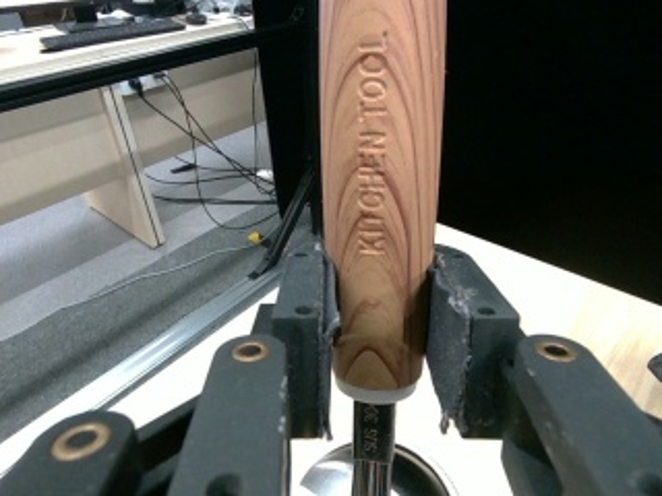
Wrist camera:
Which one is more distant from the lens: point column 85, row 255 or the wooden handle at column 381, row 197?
Point column 85, row 255
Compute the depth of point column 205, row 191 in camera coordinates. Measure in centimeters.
225.7 centimeters
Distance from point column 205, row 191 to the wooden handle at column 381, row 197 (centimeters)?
227.7 centimeters
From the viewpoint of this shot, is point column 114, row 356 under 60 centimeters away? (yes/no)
No
